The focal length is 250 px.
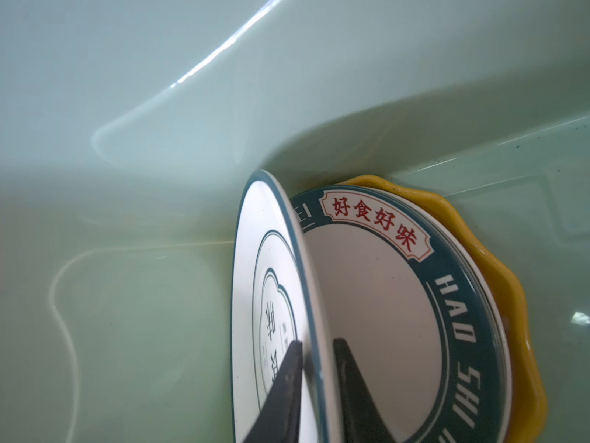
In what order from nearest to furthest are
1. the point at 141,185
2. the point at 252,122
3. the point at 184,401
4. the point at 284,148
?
the point at 252,122, the point at 284,148, the point at 141,185, the point at 184,401

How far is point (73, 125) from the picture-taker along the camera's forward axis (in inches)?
4.22

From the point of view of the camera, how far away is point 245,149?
0.428 feet

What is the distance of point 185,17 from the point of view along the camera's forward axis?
0.066 meters

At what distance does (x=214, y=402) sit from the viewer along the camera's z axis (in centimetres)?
19.4

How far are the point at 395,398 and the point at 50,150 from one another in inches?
8.30

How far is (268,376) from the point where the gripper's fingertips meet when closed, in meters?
0.079

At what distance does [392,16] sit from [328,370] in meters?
0.091

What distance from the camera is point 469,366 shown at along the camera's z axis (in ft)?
0.378

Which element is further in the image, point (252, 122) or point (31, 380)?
point (31, 380)

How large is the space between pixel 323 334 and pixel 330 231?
0.349 ft

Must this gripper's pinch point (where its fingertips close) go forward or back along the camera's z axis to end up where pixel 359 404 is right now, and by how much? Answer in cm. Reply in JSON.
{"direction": "back", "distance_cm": 3.3}

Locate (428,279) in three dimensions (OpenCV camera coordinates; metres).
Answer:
(0.073, 0.029, 0.130)

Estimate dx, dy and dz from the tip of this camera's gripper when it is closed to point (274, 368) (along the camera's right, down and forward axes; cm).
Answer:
(-1.8, 3.3, 5.3)

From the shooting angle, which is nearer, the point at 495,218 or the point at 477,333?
the point at 477,333

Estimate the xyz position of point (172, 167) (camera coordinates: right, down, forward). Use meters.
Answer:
(-0.067, -0.028, 0.143)

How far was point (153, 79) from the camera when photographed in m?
0.086

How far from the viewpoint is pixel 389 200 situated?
13.8 centimetres

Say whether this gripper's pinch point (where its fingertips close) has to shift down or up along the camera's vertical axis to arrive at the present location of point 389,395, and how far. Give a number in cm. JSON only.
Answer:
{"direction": "down", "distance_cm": 4.7}

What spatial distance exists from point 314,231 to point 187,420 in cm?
14.8

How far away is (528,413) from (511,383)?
12 mm

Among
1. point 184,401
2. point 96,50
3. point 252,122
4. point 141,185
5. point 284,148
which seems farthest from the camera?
point 184,401

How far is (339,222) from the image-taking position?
0.553ft

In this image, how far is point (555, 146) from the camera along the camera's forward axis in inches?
4.81

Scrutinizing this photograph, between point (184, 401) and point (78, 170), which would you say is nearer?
point (78, 170)

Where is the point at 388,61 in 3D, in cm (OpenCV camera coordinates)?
(3.1, -4.9, 7.7)

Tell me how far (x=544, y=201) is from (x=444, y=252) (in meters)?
0.067
